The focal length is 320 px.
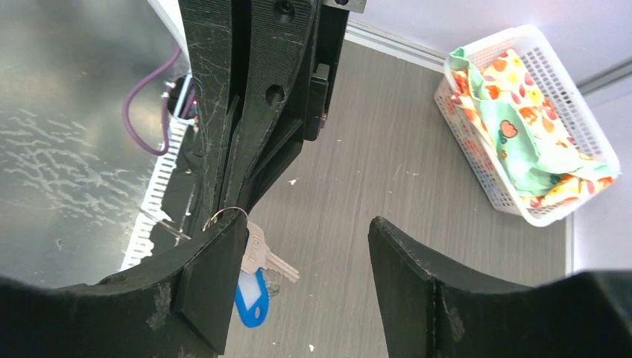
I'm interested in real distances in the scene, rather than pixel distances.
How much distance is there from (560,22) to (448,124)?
0.278 m

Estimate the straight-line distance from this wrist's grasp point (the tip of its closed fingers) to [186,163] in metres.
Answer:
0.444

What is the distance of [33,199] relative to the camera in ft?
1.576

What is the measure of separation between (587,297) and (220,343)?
0.108 m

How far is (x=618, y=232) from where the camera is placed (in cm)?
62.3

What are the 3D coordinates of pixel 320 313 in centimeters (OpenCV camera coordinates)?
(1.4, 22.1, 54.4)

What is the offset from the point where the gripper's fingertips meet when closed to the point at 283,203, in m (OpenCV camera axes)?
(-0.047, 0.019, 0.418)

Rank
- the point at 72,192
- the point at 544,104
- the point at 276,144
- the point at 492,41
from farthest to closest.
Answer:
the point at 544,104, the point at 492,41, the point at 72,192, the point at 276,144

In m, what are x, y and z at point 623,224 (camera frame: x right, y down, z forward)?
(0.606, 0.080, 0.621)

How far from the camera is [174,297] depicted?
2.95 inches

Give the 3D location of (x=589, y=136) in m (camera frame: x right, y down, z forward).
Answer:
(0.551, -0.092, 0.634)

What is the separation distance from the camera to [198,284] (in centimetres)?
9.1

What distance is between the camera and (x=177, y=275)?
8.0cm

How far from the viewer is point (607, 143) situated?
61.9 centimetres

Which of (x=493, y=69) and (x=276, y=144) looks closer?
(x=276, y=144)

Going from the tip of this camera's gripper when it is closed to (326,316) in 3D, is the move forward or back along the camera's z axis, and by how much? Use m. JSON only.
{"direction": "forward", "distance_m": 0.395}

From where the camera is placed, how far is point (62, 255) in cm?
47.4

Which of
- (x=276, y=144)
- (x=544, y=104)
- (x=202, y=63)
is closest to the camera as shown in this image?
(x=202, y=63)

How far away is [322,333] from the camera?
53.8cm

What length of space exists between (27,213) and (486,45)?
0.831m

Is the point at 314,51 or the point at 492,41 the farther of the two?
the point at 492,41

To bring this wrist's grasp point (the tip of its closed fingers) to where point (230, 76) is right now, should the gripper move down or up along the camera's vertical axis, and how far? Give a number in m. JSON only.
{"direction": "up", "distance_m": 0.062}

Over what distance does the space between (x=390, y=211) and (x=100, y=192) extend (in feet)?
1.619

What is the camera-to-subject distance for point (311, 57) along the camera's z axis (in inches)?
5.40

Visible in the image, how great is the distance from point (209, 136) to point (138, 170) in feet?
1.471

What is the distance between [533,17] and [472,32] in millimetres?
108

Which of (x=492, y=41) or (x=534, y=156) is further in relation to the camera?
(x=492, y=41)
